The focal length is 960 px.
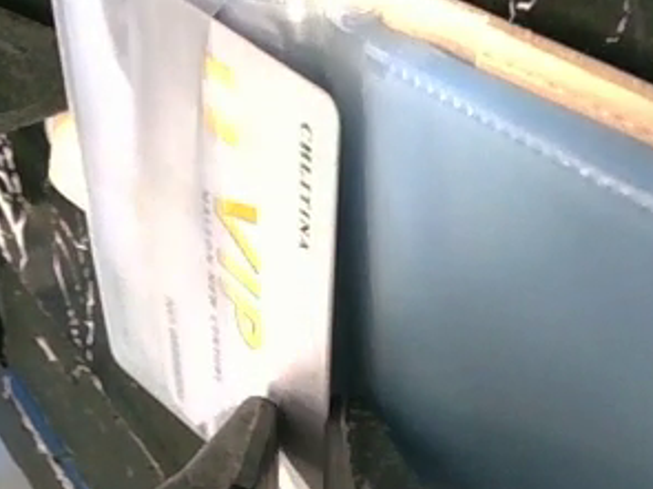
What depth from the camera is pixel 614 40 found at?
0.093 metres

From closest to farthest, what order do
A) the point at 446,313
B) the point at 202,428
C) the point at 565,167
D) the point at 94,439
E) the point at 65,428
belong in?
1. the point at 565,167
2. the point at 446,313
3. the point at 202,428
4. the point at 94,439
5. the point at 65,428

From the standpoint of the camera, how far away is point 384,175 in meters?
0.114

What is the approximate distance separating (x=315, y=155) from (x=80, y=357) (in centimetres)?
17.6

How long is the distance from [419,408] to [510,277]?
0.094ft

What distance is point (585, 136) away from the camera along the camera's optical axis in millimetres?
89

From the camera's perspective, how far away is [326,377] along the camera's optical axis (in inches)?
5.21

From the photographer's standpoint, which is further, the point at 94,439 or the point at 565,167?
the point at 94,439

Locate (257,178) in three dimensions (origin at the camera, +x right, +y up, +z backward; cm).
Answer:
(-0.9, 0.9, -13.0)

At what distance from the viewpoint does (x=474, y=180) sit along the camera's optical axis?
0.331 feet

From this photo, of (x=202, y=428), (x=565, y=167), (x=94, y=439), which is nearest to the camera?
(x=565, y=167)

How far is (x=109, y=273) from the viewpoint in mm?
186

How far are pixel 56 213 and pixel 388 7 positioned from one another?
15.6 cm

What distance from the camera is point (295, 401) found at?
0.142 metres

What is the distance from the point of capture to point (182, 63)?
0.448 feet

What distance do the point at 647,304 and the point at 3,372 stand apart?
0.315 meters

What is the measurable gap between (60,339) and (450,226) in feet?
0.680

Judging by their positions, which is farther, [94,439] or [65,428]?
[65,428]

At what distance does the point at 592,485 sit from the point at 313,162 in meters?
0.050

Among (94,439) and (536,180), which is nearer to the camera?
(536,180)

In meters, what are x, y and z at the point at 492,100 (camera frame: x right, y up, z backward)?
(0.017, 0.014, -0.097)

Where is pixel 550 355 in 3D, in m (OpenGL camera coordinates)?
(0.023, -0.012, -0.100)

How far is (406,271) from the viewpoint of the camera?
0.379 feet
